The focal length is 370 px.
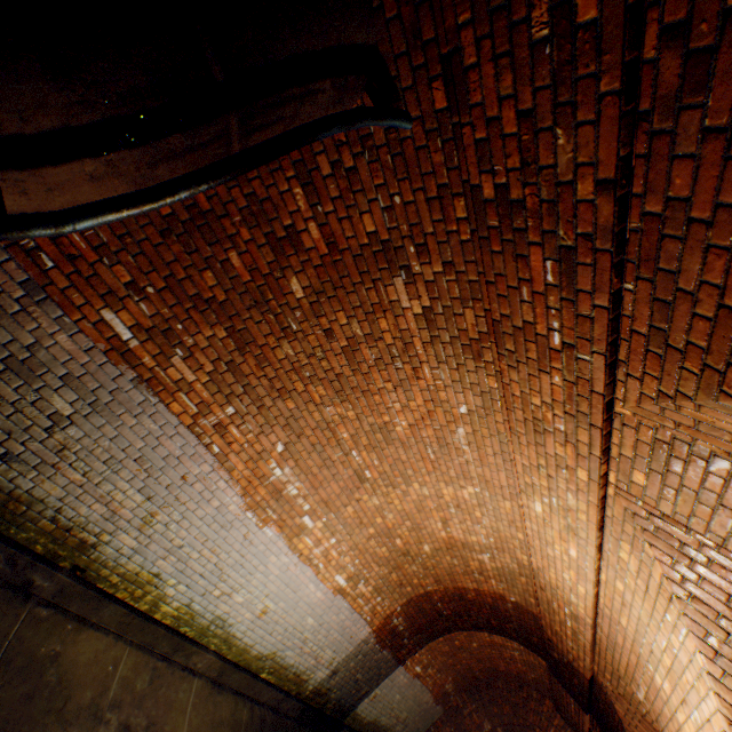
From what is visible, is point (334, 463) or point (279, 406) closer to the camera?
point (279, 406)

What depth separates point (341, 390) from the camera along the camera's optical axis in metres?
4.06

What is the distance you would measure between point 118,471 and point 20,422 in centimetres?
88

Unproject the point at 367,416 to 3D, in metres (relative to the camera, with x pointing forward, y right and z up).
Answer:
(4.30, 0.02, -0.60)

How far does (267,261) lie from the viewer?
3170mm

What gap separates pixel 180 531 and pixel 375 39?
4.69 meters

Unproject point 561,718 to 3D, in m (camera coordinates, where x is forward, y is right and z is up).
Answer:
(9.86, 5.25, -9.51)

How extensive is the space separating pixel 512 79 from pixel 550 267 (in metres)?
0.90

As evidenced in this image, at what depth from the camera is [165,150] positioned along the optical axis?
1.82 metres

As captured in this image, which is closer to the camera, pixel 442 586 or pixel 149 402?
pixel 149 402

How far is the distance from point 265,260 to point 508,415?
99.4 inches

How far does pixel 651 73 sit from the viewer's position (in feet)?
4.33

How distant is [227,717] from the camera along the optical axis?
499 cm

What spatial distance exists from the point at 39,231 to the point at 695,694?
508 centimetres

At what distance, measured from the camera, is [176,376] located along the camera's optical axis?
343 cm

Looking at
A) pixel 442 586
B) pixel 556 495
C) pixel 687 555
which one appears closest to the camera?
pixel 687 555

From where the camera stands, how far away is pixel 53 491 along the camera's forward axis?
10.7 ft

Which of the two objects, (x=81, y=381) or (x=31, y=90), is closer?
(x=31, y=90)

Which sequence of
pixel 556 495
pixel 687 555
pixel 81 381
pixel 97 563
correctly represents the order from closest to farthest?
1. pixel 687 555
2. pixel 81 381
3. pixel 556 495
4. pixel 97 563

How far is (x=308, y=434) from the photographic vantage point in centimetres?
435

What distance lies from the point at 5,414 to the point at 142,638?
10.00 ft

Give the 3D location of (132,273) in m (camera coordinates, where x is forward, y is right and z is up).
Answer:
(2.94, -1.88, 0.74)

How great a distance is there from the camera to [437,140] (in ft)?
7.25
